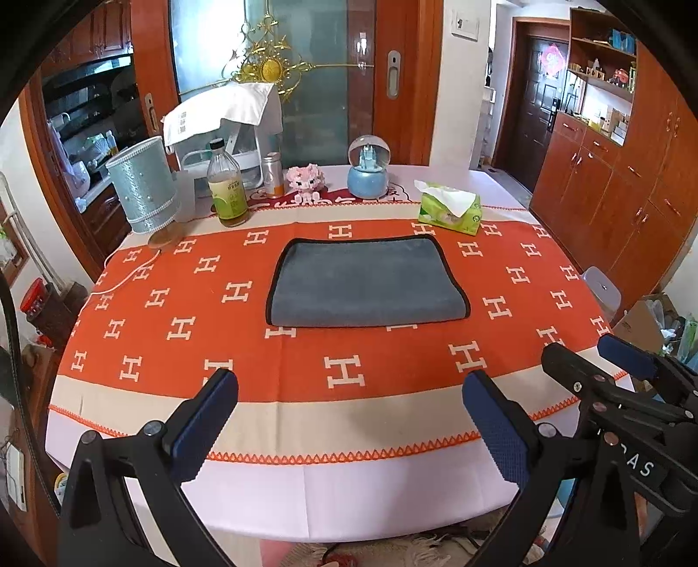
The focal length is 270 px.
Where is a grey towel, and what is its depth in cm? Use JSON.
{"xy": [369, 284], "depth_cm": 42.2}
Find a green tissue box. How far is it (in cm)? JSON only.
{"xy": [452, 212], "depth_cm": 47.5}
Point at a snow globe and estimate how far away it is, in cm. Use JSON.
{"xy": [369, 168], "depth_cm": 57.6}
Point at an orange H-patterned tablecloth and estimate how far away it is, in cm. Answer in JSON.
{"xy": [175, 305], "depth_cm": 40.5}
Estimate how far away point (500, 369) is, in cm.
32.9
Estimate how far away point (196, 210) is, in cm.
61.4
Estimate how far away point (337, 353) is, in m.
0.35
